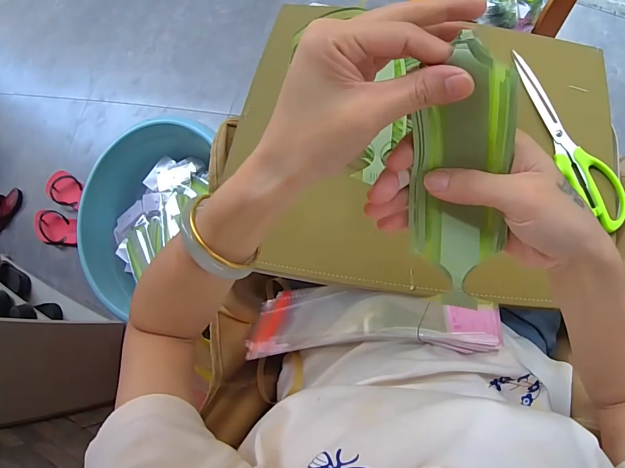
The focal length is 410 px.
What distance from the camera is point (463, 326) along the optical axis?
1.125 ft

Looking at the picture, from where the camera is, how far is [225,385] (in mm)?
394

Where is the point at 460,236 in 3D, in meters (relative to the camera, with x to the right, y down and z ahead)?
(0.084, 0.002, 0.221)

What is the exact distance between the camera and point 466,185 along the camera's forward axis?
20.0 centimetres

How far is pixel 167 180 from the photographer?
28.05 inches

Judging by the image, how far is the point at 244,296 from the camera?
493 millimetres

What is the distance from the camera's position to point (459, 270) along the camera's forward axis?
0.733 ft

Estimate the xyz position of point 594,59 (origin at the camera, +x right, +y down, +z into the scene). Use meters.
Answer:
(0.356, -0.226, 0.394)

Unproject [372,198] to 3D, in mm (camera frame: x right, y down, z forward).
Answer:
(32, -19, 216)

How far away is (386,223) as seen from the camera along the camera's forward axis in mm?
241

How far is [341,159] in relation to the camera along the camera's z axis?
18.5cm

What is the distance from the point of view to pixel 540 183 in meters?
0.181
